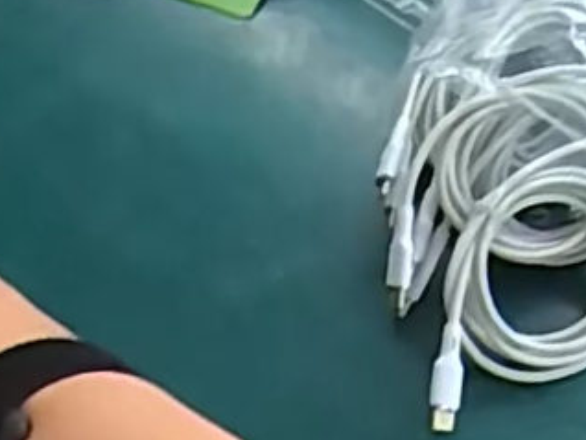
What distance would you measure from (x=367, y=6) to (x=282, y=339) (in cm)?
19.1

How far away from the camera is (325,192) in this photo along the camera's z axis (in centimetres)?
49.0

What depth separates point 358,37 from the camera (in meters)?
0.549

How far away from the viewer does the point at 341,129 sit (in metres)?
0.505

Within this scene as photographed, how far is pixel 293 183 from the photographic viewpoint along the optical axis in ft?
1.622

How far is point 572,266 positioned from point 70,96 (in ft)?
0.834

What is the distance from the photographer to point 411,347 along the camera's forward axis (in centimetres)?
46.0

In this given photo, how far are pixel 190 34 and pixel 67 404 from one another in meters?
0.319

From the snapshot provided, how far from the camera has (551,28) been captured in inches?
18.74

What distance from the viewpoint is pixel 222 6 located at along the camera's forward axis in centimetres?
57.0

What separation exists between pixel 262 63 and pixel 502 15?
4.87 inches

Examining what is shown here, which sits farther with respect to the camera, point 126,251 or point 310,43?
point 310,43

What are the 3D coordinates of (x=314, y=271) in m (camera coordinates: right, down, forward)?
(0.009, 0.022, 0.474)

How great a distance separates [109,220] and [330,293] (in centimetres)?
10.8

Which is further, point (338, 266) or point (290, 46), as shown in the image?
point (290, 46)

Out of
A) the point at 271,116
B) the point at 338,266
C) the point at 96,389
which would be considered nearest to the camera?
the point at 96,389

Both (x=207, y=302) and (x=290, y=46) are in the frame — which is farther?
(x=290, y=46)

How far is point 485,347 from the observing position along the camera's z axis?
0.439 meters

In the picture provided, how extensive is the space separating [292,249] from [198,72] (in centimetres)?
11.7

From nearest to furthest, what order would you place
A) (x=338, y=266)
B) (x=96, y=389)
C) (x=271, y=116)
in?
(x=96, y=389) < (x=338, y=266) < (x=271, y=116)

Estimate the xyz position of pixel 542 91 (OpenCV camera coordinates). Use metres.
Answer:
(0.104, -0.054, 0.460)

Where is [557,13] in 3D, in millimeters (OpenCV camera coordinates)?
(113, -88, 475)

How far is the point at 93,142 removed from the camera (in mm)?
531
